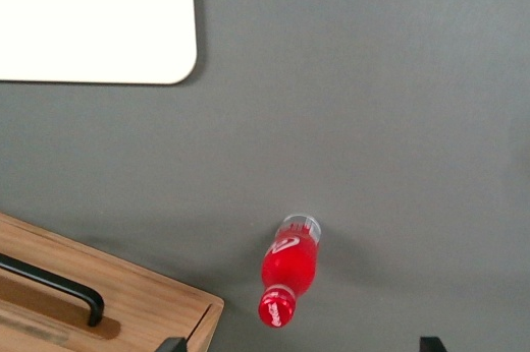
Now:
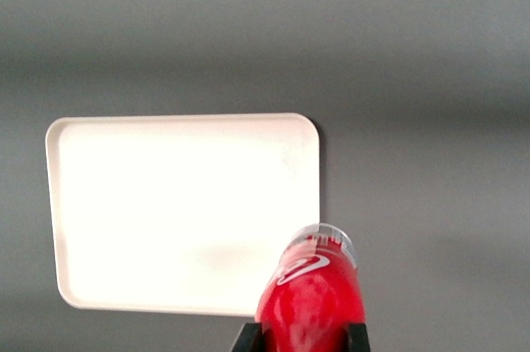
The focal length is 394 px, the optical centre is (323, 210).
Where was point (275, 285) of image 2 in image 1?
moved
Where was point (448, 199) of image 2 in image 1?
out of view
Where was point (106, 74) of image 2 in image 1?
out of view
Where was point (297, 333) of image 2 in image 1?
moved
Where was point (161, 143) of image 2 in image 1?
out of view
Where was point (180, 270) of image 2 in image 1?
[21, 24]
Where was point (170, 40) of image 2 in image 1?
out of view
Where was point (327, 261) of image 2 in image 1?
moved
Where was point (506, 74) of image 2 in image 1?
out of view
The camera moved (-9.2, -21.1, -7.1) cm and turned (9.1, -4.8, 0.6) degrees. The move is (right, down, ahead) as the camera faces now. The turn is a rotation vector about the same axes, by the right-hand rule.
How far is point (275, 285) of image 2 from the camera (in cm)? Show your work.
In image 1: it moved, so can't triangulate
Depth ~ 16.5 cm
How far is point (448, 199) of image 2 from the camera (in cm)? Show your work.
In image 1: out of view, so can't triangulate
Depth ~ 50.0 cm
